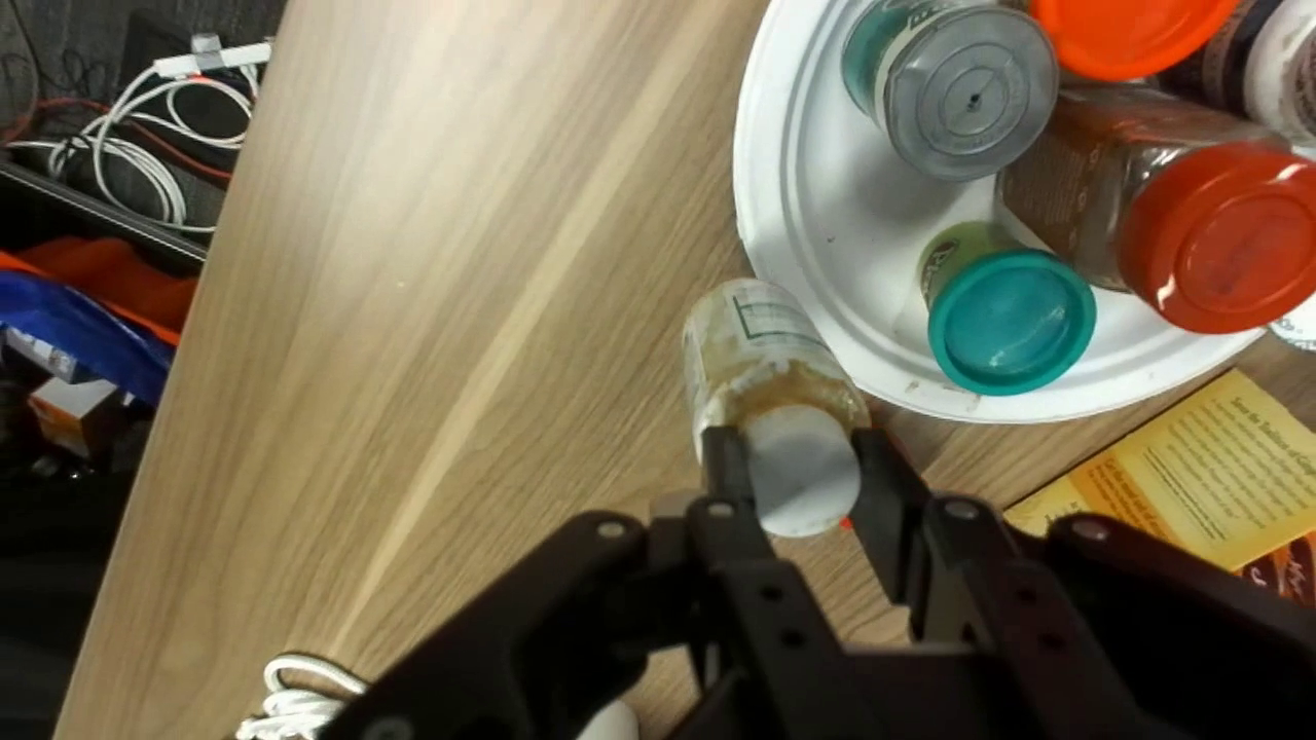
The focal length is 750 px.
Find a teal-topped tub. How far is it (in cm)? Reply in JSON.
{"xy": [1013, 321], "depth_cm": 24.9}
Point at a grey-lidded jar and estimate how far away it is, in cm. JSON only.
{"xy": [971, 99], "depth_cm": 19.9}
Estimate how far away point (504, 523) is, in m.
0.377
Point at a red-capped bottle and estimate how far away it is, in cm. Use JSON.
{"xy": [1222, 235], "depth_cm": 17.2}
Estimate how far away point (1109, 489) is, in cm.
31.3
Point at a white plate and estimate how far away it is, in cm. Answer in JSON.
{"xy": [824, 235], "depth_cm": 28.5}
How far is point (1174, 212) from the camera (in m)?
0.173
